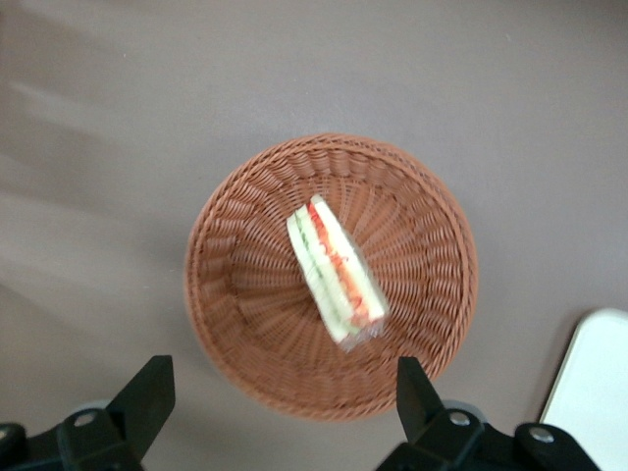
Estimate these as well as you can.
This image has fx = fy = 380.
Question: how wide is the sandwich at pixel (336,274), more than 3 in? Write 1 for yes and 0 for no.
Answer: 0

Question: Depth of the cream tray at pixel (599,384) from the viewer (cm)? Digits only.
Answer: 45.0

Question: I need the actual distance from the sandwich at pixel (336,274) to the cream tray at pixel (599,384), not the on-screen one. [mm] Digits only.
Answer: 367

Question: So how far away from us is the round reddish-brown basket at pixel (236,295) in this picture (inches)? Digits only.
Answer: 16.7

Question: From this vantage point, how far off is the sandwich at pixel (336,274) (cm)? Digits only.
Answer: 33.3

